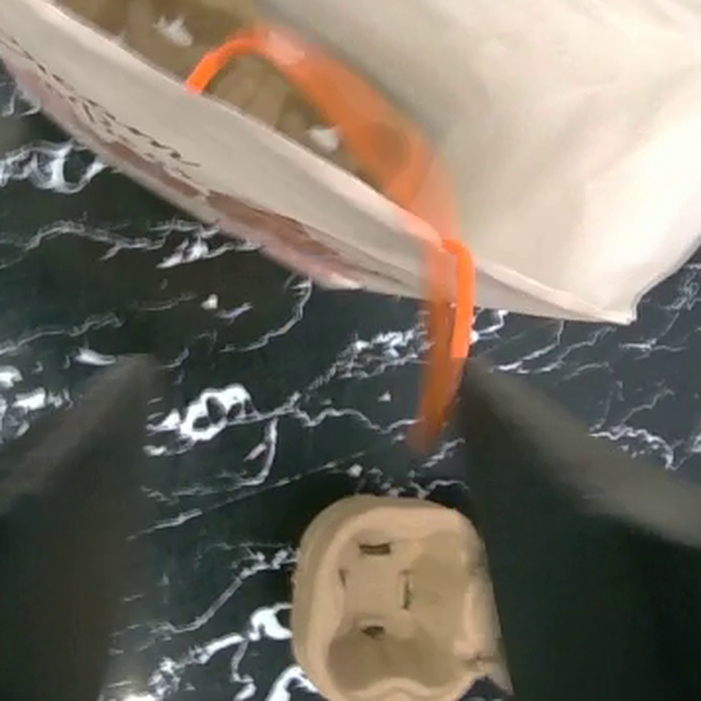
(1) Side of the paper bag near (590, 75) with respect to the end effector: left or right? Reply in plain English.
Solution: The answer is right.
(2) Moving forward 7 centimeters along where it's aimed, does the hand stay short of the paper bag? True or false?
Solution: True
